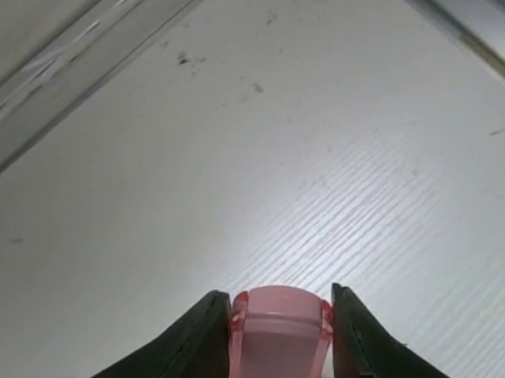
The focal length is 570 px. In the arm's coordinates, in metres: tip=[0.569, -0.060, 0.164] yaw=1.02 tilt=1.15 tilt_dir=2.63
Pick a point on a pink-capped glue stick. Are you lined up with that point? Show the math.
Pink-capped glue stick: at (280, 323)
Spot straight below the gripper: (281, 301)
Gap right in the image ≈ -0.001 m
Gap up in the image ≈ -0.006 m
Image right, in the arm's axes = (cos(yaw), sin(yaw)) = (cos(1.02), sin(1.02)) = (0.523, 0.852)
Image up, in the arm's axes = (-sin(yaw), cos(yaw)) = (-0.852, 0.523)
Move = gap right × image right + gap up × image up = -0.001 × (0.523, 0.852) + (-0.006) × (-0.852, 0.523) = (0.005, -0.004) m
Target = tip + move = (0.569, -0.060) + (0.005, -0.004) = (0.574, -0.064) m
Length of the move = √(0.005² + (-0.004)²) = 0.006 m
Lined up (within 0.02 m)? 0.006 < 0.02, so yes
